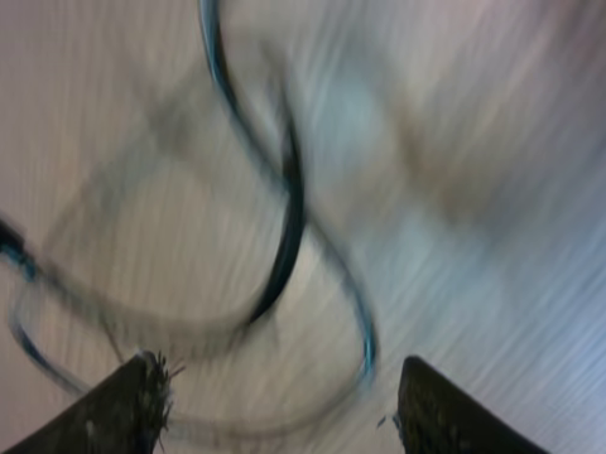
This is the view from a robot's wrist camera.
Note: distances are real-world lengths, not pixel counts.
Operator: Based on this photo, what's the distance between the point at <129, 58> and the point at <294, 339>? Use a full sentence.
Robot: The actual distance between the point at <129, 58> and the point at <294, 339> is close to 14.0 cm.
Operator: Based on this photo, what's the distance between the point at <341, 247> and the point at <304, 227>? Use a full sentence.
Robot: The actual distance between the point at <341, 247> and the point at <304, 227> is close to 1.7 cm.
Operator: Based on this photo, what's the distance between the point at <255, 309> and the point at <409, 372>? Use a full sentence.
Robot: The actual distance between the point at <255, 309> and the point at <409, 372> is close to 10.9 cm.
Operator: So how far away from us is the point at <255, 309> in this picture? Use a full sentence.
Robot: The camera sees the point at <255, 309> at a depth of 18.7 cm.
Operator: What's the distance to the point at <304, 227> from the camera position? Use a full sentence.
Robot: Seen from the camera, the point at <304, 227> lies at a depth of 16.4 cm.
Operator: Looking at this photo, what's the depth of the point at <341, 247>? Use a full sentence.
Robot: The point at <341, 247> appears at a camera distance of 16.2 cm.
